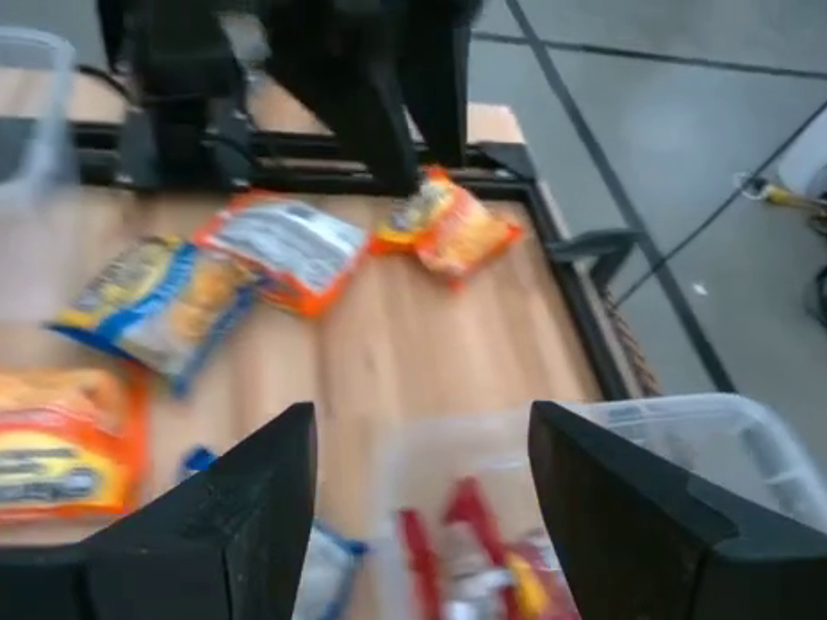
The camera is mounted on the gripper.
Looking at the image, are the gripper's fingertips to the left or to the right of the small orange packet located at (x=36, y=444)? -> right
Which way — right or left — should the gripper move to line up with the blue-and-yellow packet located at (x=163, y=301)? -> left
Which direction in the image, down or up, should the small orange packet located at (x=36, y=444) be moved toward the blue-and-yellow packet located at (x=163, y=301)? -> up
